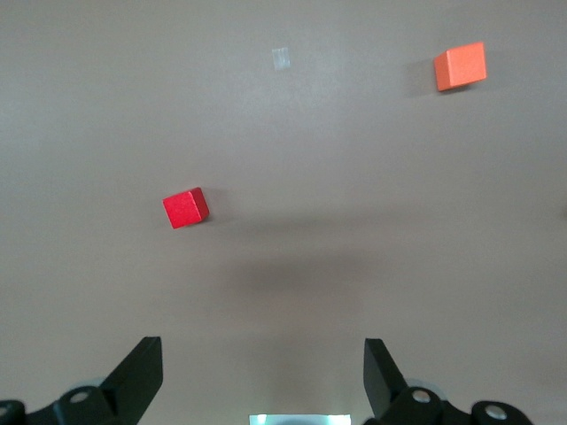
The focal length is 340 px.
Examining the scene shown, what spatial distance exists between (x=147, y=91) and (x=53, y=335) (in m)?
0.483

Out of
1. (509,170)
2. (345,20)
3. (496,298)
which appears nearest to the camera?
(345,20)

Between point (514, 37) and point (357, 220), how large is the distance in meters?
0.353

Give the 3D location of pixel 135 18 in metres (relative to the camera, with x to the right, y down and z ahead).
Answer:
(-0.229, -0.301, 0.515)

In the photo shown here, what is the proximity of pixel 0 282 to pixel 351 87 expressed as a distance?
702mm

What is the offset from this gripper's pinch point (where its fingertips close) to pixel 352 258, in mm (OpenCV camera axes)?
(122, 10, 417)

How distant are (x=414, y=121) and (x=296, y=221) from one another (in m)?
0.243

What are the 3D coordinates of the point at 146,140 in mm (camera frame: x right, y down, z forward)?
(-226, -123, 554)

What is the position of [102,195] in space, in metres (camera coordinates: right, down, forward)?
(-0.311, -0.036, 0.577)

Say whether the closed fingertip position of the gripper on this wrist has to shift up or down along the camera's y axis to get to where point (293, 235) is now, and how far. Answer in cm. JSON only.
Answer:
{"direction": "up", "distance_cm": 3.0}

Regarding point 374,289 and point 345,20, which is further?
point 374,289

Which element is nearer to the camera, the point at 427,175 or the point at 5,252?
the point at 427,175

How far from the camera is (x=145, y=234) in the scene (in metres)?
0.588

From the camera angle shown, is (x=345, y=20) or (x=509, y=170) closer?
(x=345, y=20)

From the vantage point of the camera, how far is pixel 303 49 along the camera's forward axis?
0.515m

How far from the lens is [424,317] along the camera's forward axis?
0.598 m

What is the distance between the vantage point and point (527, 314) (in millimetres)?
589

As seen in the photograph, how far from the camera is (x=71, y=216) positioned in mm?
587

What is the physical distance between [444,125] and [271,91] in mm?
273

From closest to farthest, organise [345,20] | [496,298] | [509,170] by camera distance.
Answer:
[345,20] < [509,170] < [496,298]

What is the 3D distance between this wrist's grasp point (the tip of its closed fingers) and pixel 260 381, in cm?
53.7

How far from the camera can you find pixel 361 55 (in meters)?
0.513

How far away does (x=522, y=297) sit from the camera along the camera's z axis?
58.3 centimetres

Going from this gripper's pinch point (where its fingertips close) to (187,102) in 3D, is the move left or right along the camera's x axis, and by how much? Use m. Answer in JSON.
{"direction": "left", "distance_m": 0.145}

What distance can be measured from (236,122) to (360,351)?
0.452m

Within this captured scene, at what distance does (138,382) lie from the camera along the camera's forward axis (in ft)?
0.413

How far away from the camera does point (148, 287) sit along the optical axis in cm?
60.9
